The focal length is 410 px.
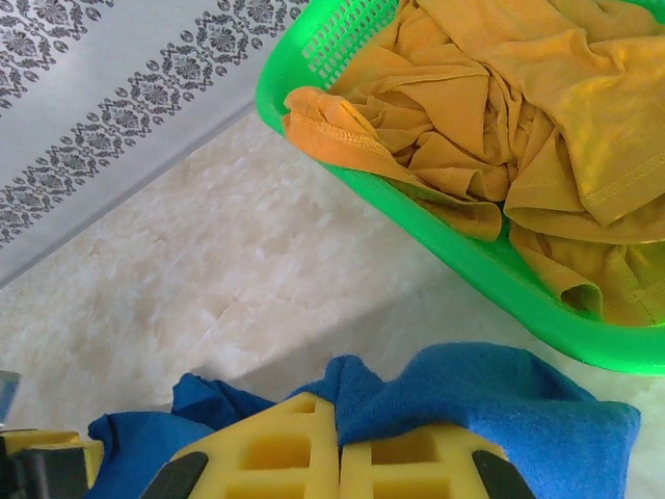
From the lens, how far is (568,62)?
10.65 inches

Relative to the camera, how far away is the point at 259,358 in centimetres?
36.9

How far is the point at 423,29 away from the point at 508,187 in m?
0.168

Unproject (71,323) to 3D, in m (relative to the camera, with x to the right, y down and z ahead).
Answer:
(-0.367, 0.098, 0.568)

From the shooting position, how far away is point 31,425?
20.65 inches

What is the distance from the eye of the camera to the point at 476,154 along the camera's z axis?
0.285 meters

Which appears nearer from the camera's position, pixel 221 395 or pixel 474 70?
pixel 474 70

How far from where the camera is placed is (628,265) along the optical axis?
0.777 feet

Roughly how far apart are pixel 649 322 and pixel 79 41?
592 mm

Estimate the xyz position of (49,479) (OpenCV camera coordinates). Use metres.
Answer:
(-0.217, 0.173, 0.309)

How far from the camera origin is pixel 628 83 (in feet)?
0.821

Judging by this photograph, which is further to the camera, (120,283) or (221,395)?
(120,283)

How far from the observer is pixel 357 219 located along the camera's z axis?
36.8 centimetres

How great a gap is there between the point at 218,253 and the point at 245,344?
0.394 ft

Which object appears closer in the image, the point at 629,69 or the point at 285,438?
the point at 285,438

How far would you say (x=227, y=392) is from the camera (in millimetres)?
357

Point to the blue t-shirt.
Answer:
(488, 395)

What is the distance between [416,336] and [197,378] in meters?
0.207
